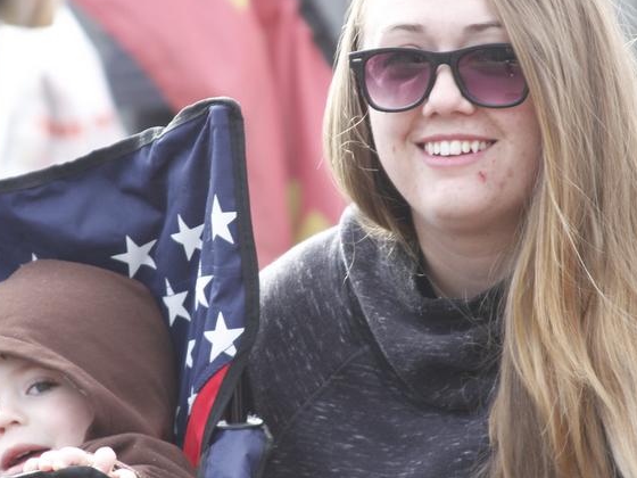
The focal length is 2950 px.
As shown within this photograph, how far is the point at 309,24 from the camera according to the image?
8659 mm

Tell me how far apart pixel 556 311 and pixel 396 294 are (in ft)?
1.67

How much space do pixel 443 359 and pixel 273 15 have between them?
4377mm

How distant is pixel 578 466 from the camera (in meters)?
4.12

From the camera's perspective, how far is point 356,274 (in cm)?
473

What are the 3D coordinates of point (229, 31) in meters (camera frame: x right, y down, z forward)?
(-0.25, -0.58, 8.18)

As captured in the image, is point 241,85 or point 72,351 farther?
point 241,85

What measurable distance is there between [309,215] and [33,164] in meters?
0.82

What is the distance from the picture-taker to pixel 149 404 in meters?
4.51

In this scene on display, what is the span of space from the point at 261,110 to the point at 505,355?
13.5 feet

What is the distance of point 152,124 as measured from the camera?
877cm

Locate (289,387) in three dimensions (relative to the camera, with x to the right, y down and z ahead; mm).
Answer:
(-47, 241, 4789)

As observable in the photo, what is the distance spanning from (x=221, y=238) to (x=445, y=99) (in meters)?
0.43

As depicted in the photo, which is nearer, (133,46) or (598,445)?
(598,445)

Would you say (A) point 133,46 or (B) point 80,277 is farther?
(A) point 133,46

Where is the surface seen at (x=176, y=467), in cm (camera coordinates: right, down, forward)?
(-20, 33, 421)

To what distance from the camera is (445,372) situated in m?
4.47

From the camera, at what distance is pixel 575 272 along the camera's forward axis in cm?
423

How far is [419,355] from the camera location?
4.45 meters

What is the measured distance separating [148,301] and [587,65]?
0.89 meters

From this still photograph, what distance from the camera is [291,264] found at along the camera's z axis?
499 centimetres
